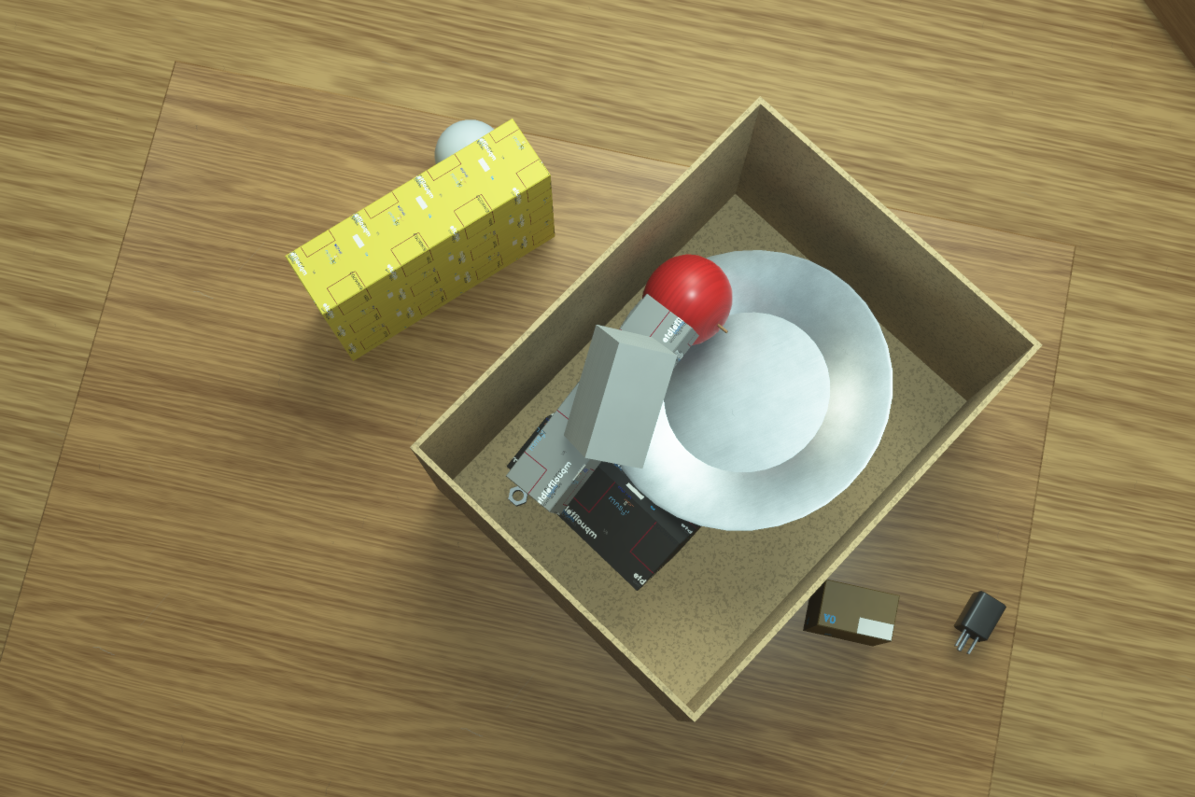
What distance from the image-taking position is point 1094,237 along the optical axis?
231.6 cm

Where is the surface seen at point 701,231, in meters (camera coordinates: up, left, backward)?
(0.157, -0.098, -1.432)

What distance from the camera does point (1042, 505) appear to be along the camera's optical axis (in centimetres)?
223.2

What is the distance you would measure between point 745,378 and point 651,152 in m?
1.102

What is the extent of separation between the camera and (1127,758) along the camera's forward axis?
2.158 metres

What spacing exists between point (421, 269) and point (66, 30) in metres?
1.367

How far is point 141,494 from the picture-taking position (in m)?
1.382

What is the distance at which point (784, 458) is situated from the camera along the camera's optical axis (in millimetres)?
1271

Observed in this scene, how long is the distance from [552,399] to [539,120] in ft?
3.434

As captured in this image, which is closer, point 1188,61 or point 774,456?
point 774,456

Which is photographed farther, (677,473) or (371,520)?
(371,520)

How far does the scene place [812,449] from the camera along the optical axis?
1.265 meters

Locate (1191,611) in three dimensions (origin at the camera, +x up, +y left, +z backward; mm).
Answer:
(-310, -863, -2201)

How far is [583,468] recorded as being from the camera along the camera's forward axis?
3.999 feet

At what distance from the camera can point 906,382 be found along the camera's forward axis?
4.604 feet

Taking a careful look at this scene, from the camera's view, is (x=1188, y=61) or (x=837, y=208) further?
(x=1188, y=61)

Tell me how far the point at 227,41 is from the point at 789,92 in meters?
0.883
